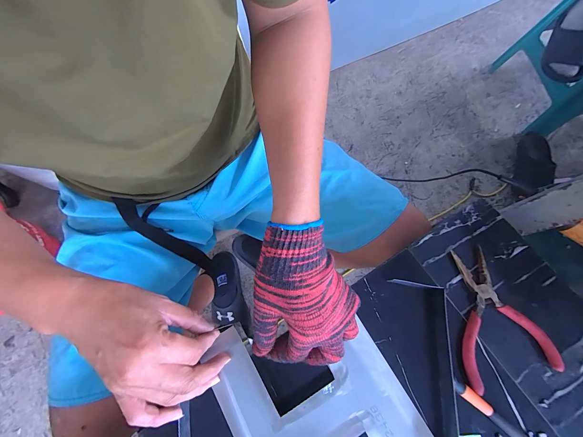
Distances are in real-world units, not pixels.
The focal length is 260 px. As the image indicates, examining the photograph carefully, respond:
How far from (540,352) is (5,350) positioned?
4.450 ft

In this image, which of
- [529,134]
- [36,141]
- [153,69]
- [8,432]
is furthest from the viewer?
[529,134]

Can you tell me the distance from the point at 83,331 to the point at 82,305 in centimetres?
2.2

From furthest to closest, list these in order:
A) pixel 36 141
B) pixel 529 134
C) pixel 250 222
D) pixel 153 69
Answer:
pixel 529 134, pixel 250 222, pixel 36 141, pixel 153 69

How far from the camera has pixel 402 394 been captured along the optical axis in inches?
11.18

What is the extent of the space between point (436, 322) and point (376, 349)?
0.246 ft

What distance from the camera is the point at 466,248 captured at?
326 mm

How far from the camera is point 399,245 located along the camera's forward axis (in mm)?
417

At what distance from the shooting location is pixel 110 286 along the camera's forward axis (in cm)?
24.3

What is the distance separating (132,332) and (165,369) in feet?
0.152

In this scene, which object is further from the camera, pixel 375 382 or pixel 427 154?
pixel 427 154

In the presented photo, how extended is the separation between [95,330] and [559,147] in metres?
1.481

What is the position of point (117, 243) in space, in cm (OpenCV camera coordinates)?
(-25.6, 3.7, 39.0)

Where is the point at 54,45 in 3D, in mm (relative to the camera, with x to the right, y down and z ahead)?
(-159, -116, 177)

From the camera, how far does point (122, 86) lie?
22.1 cm

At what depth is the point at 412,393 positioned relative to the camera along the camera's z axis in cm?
28.5

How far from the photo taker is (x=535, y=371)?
290mm

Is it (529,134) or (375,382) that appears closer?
(375,382)

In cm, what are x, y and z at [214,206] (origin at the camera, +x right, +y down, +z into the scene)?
(-11.6, -1.8, 40.0)

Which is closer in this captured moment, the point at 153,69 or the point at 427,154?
the point at 153,69

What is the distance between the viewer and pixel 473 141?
1017mm

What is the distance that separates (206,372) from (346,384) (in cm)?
15.0

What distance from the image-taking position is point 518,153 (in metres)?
1.003
